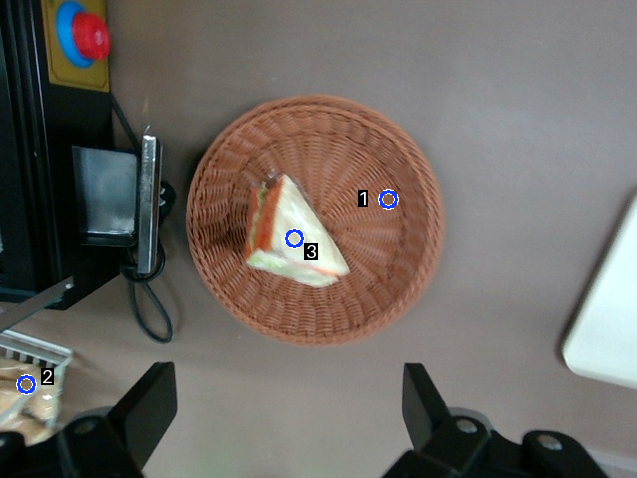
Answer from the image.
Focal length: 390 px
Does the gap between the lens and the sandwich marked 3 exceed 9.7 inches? yep
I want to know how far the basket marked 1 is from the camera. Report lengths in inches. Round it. Roughly 18 inches from the viewpoint.
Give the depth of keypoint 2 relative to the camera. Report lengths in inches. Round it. That's 21 inches.
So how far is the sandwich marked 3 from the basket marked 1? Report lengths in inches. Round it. Close to 5 inches.
